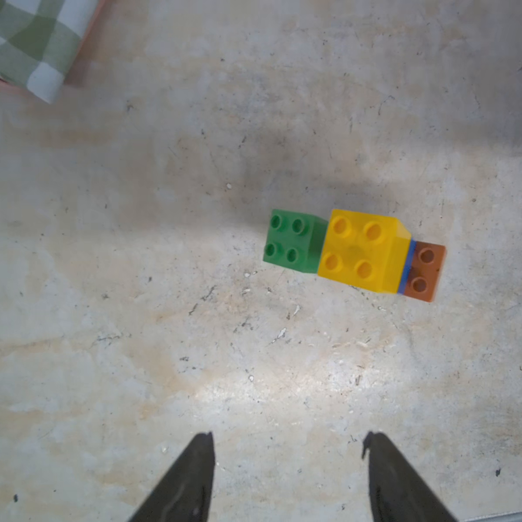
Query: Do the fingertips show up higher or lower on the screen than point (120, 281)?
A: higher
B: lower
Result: B: lower
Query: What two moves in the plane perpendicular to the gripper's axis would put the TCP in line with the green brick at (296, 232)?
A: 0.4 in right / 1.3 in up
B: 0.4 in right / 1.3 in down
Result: A: 0.4 in right / 1.3 in up
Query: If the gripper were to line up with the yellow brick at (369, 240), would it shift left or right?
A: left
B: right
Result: B: right
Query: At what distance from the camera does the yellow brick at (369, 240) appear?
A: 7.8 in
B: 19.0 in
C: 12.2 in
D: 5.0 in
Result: D: 5.0 in
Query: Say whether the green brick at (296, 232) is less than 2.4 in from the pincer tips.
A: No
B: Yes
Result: A: No
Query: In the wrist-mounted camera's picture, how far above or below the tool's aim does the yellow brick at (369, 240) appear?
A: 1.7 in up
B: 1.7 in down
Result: A: 1.7 in up
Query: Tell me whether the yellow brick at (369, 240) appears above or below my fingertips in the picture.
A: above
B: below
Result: A: above
